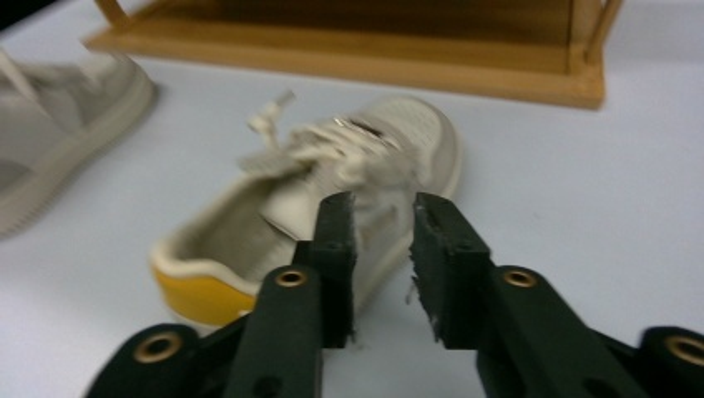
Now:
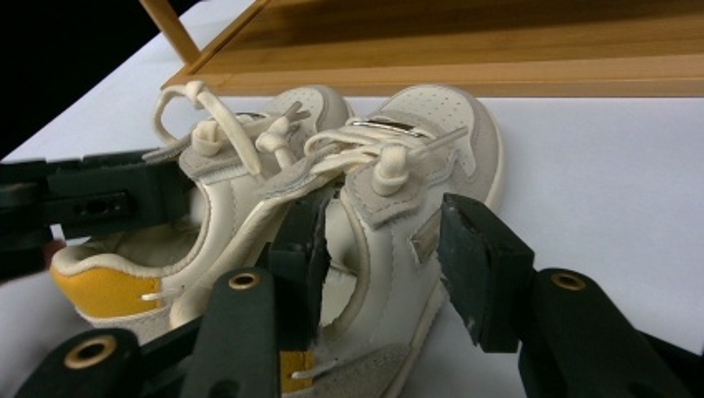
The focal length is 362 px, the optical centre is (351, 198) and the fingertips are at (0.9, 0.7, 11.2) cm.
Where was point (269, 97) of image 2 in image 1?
[184, 64]
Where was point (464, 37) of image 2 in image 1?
[341, 34]
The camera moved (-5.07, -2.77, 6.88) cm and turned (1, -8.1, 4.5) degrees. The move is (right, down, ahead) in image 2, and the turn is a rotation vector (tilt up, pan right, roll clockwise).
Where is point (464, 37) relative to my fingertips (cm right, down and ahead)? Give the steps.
Match in image 1: (341, 34)
Lens distortion: small
With the camera's turn undone = (341, 34) rotated by (-1, 8.1, -4.5) degrees = (380, 40)
Parallax in x = 380 - 464 = -84 px
Pixels from centre = 380 - 351 = 29 px
Depth = (focal length * move right - pixels from centre * move ahead) / parallax = (362 * (-5.07) - 29 * 6.88) / (-84) = (-1835.34 - 199.52) / (-84) = -2034.86 / (-84) = 24.2 cm
Right of the camera = (x - centre x) * depth / focal length = (464 - 351) * 24.2 / 362 = 7.6 cm
Down from the camera = (y - centre y) * depth / focal length = (37 - 198) * 24.2 / 362 = -10.8 cm
Offset = (right, down, depth) - fingertips = (7.6, -10.8, 24.2) - (0.9, 0.7, 11.2) = (6.7, -11.5, 13.0) cm
Between the fingers? no
